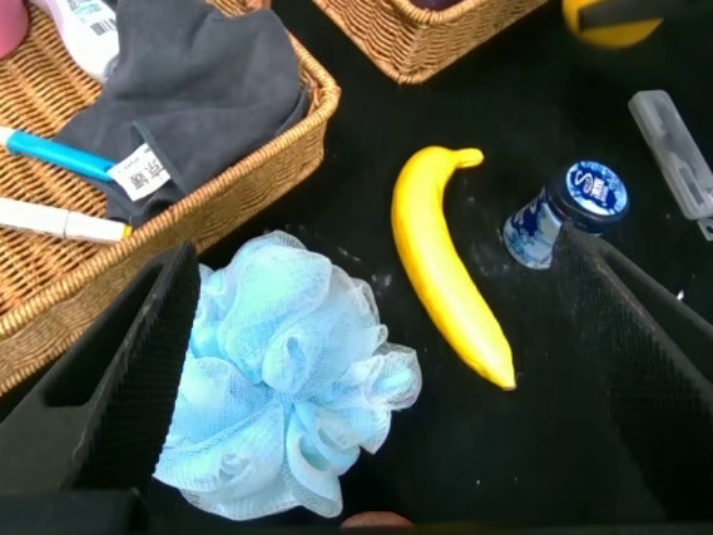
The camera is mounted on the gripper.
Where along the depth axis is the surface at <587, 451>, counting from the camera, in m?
about 0.324 meters
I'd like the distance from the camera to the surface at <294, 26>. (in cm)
about 41.4 centimeters
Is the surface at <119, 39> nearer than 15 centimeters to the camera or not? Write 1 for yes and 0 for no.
0
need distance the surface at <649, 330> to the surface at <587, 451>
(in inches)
about 11.1 inches
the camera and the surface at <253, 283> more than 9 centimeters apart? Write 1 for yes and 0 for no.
1
